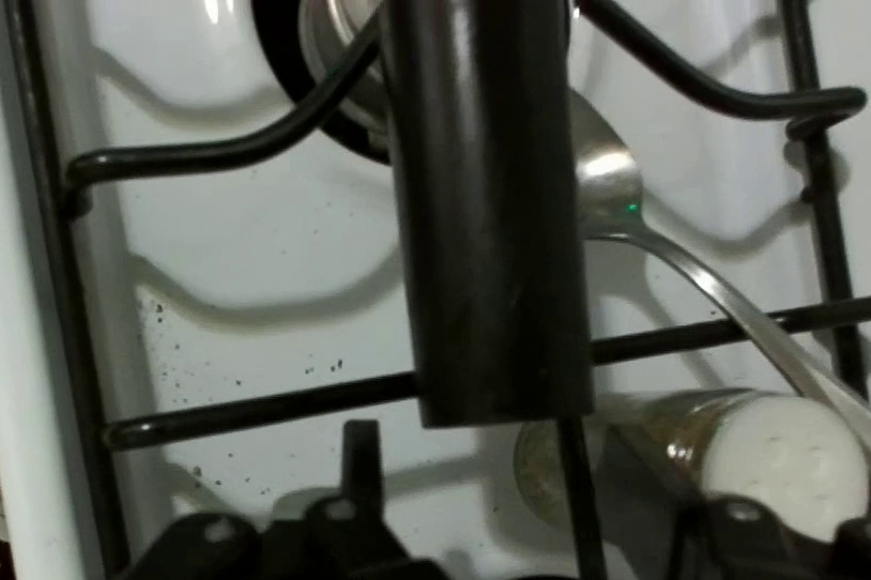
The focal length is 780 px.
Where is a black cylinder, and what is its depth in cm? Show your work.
Position in the image: (472, 51)
Edge pixels: (399, 214), (575, 202)
Apparent size = √((575 - 399)² + (214 - 202)²) = 176 px
True size ≈ 3.5 cm
Depth = focal length × true size / apparent size = 780 × 3.5 / 176 = 15.5 cm
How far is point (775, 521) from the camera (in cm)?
12.2
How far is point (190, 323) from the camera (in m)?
0.222
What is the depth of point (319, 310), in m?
0.231
